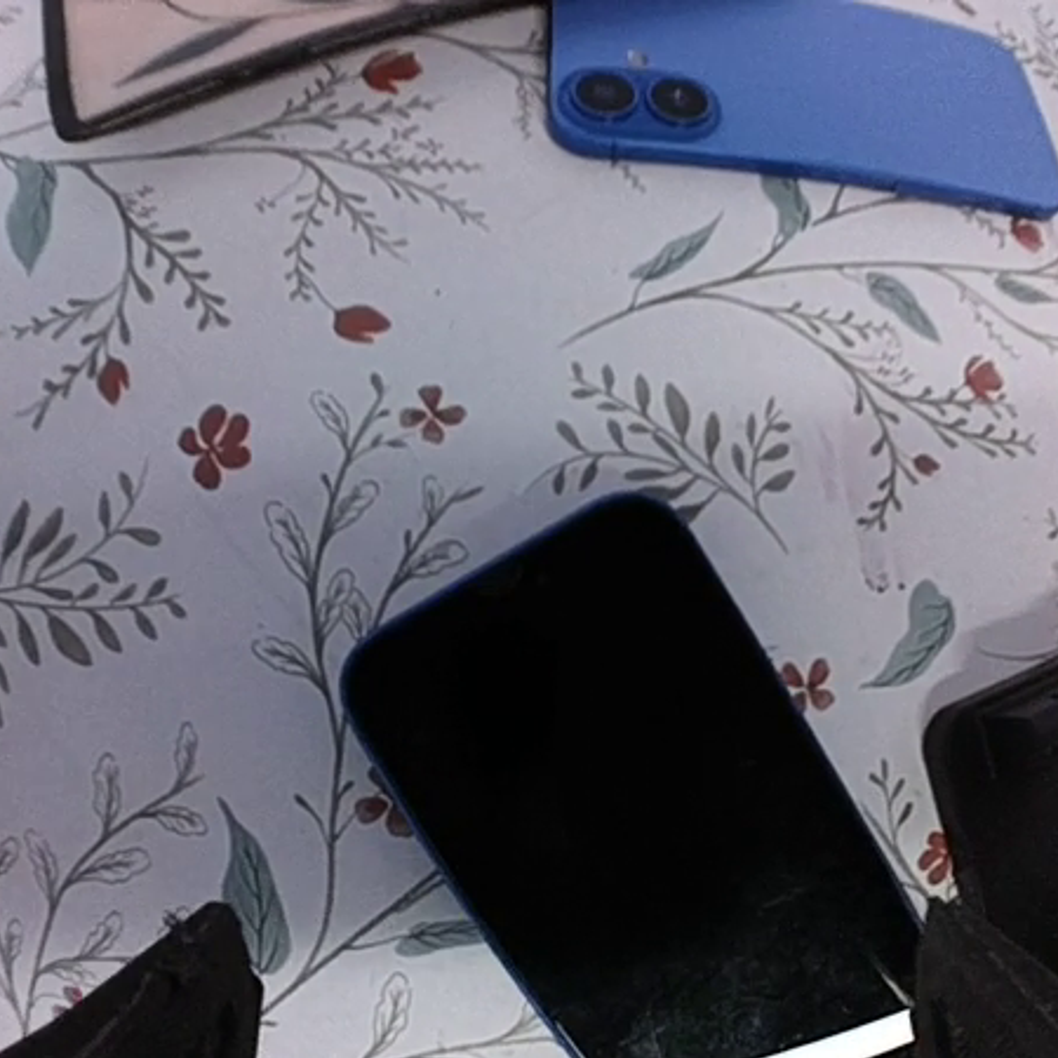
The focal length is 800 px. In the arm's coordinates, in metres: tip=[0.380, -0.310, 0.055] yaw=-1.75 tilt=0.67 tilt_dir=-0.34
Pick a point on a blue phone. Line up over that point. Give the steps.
Blue phone: at (842, 92)
Spot straight below the gripper: (556, 892)
Offset right in the picture: about 0.073 m
Offset up in the picture: about 0.186 m
Picture right, in the arm's axes = (cos(yaw), sin(yaw)) = (cos(-1.75), sin(-1.75)) = (-0.178, -0.984)
Picture up, in the arm's axes = (-sin(yaw), cos(yaw)) = (0.984, -0.178)
Move = offset right * picture right + offset up * picture up = 0.073 * (-0.178, -0.984) + 0.186 * (0.984, -0.178) = (0.170, -0.105) m
Goal = tip + move = (0.380, -0.310) + (0.170, -0.105) = (0.550, -0.415) m
Distance to move = sqrt(0.170^2 + (-0.105)^2) = 0.200 m
Lined up before the move (within 0.02 m)? 0.200 >= 0.02, so no
